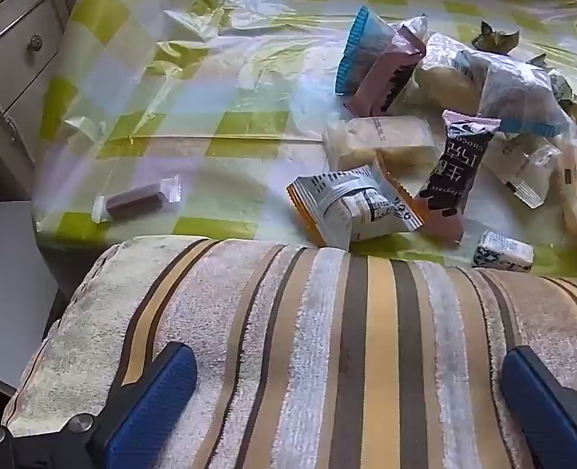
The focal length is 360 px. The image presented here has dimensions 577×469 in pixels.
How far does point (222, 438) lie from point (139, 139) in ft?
0.869

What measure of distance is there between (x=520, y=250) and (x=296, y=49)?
0.296 metres

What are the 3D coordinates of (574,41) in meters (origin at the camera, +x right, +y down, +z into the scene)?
(0.410, -0.300, 0.358)

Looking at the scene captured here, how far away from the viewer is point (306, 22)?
389 millimetres

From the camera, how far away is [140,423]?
7.8cm

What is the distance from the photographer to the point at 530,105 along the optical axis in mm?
192

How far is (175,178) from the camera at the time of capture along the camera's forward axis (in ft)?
0.829

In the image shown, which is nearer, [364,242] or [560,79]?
[364,242]

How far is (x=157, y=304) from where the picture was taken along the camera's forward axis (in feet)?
0.445

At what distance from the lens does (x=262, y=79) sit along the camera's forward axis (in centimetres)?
31.8

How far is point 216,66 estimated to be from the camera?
13.49 inches

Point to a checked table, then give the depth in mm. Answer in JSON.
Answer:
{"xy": [190, 29], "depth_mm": 368}

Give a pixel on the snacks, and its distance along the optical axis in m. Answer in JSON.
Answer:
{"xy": [474, 130], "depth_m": 0.178}

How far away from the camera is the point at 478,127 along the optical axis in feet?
0.590

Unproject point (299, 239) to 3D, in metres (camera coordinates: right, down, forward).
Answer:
(0.006, 0.003, 0.215)

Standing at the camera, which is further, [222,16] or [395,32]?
[222,16]

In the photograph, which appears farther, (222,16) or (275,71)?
(222,16)

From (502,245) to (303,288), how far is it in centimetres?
12.0

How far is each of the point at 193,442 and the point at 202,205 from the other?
170 millimetres

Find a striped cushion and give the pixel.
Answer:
(356, 396)
